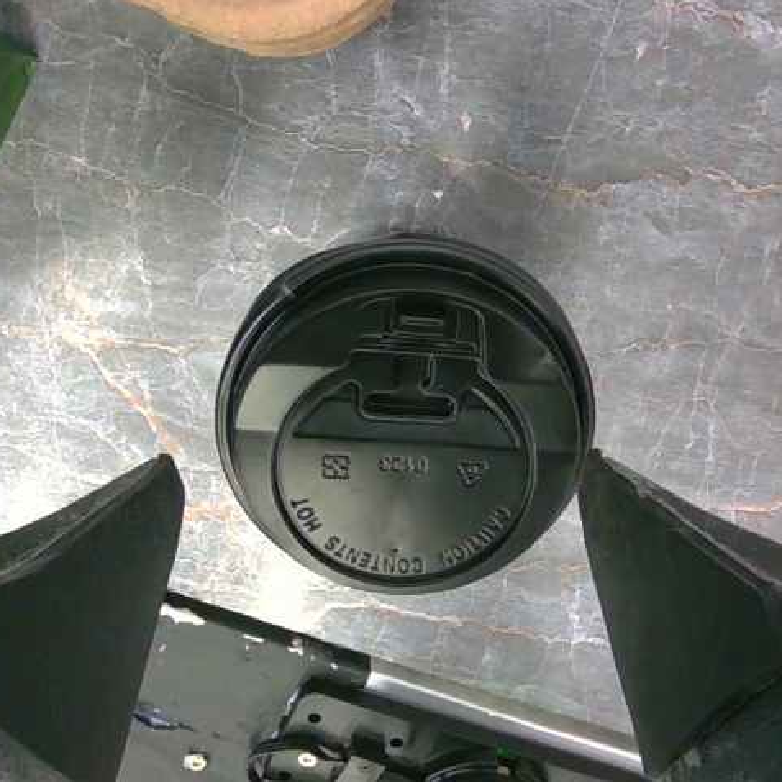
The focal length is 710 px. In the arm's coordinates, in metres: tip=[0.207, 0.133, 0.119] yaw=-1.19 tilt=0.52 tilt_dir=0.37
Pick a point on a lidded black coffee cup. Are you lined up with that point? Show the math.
Lidded black coffee cup: pixel (405, 409)
Where the gripper would land: (379, 454)
Error right in the picture: about 0.006 m
Error up in the picture: about 0.010 m
Picture right, in the arm's axes = (cos(yaw), sin(yaw)) = (cos(-1.19), sin(-1.19)) = (0.372, -0.928)
Picture up, in the arm's axes = (-sin(yaw), cos(yaw)) = (0.928, 0.372)
Move = error right * picture right + error up * picture up = 0.006 * (0.372, -0.928) + 0.010 * (0.928, 0.372) = (0.012, -0.002) m
Target = tip + move = (0.207, 0.133) + (0.012, -0.002) = (0.219, 0.131) m
Distance to move = sqrt(0.012^2 + (-0.002)^2) = 0.012 m
Lined up (within 0.02 m)? 0.012 < 0.02, so yes
